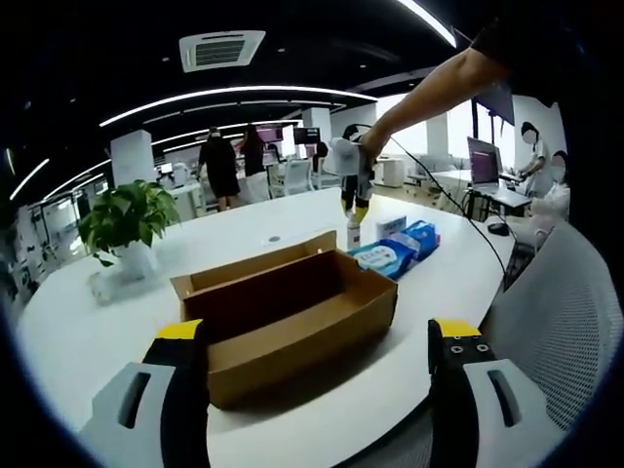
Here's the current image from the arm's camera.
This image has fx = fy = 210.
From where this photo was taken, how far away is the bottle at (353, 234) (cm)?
50.2 centimetres
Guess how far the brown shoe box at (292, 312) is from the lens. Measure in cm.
35.1 centimetres
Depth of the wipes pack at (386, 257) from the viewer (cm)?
45.0 centimetres
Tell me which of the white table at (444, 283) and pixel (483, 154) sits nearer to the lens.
the white table at (444, 283)
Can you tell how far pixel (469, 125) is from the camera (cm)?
336.6 centimetres
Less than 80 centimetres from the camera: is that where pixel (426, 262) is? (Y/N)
Y
